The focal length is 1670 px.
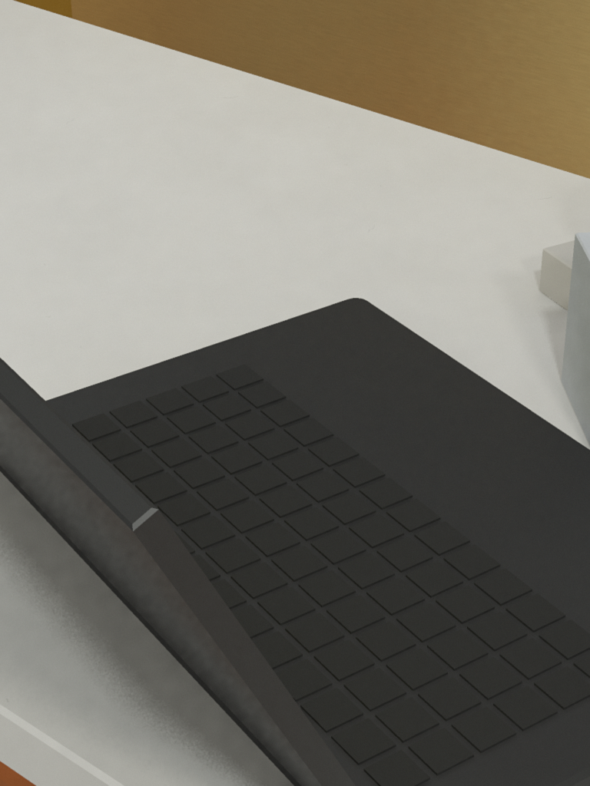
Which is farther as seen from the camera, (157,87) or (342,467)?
(157,87)

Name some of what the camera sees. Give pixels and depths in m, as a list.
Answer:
- laptop [336, 546]: 0.670 m

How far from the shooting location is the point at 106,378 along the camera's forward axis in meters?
0.806

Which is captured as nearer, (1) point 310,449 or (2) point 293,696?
(2) point 293,696

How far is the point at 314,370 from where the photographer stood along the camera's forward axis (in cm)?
78.8

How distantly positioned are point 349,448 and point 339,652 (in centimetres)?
13.5

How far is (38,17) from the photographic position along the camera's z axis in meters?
1.245

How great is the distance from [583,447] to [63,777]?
0.273m

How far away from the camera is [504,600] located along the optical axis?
2.101 feet

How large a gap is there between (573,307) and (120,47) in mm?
534

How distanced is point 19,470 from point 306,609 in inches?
4.76

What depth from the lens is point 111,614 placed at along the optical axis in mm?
654

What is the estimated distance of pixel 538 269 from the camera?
90.0 centimetres

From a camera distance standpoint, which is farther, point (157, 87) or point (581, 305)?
point (157, 87)

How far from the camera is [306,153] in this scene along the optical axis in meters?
1.031

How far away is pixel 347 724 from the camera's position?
584 millimetres

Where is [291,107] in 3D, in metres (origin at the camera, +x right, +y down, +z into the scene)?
(-0.002, -0.188, 1.095)

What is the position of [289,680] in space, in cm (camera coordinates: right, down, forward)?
(-0.2, 10.4, 60.2)
